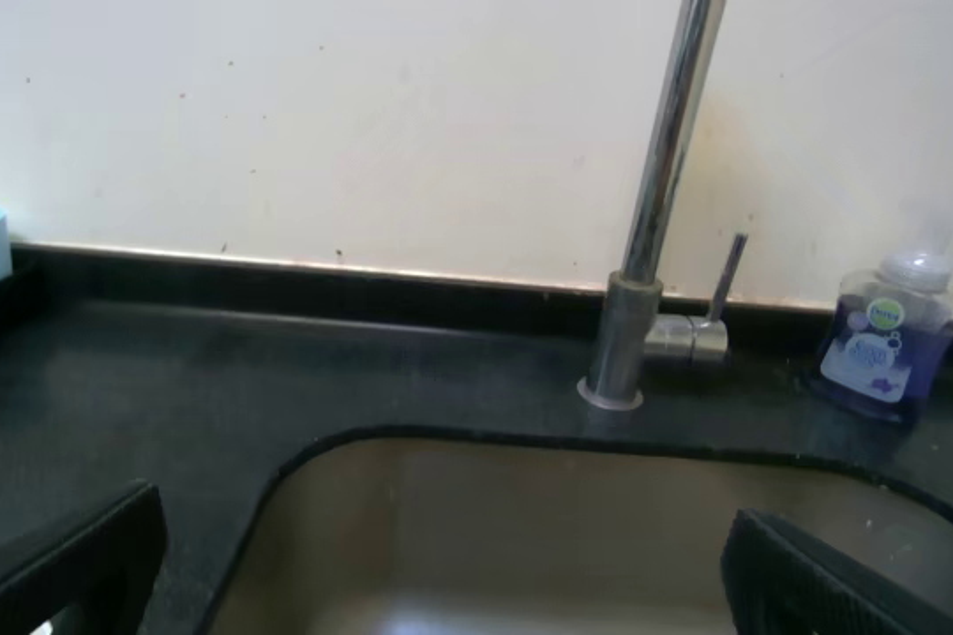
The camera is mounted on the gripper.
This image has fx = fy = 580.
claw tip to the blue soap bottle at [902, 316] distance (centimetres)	43
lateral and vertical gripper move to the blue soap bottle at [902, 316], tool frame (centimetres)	right 31, then down 11
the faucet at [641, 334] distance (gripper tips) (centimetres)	32
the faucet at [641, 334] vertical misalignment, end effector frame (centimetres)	down 11
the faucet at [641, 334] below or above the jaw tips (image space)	above
